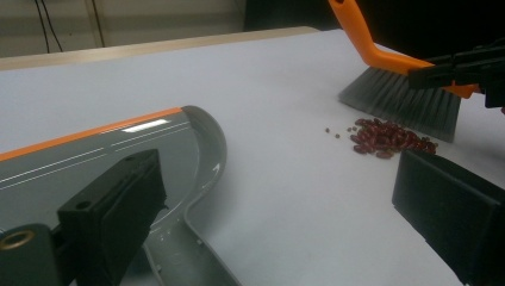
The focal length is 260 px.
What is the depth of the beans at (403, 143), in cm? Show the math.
Real span ≈ 9.7 cm
Endpoints: (348, 132), (434, 150)
Span in pixels = √((434 - 348)² + (150 - 132)²) = 88 px
Depth = focal length · real span / span in pixels = 260 · 9.7 / 88 = 28.7 cm
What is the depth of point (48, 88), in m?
0.285
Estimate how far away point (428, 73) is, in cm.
27.1
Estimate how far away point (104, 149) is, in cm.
22.1
